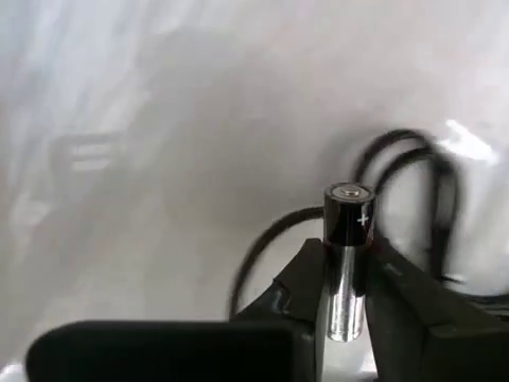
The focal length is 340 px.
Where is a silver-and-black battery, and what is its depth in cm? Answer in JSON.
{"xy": [350, 196], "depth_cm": 9.0}
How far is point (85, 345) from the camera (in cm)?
3.5
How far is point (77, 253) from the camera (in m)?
0.111
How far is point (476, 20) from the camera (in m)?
0.125
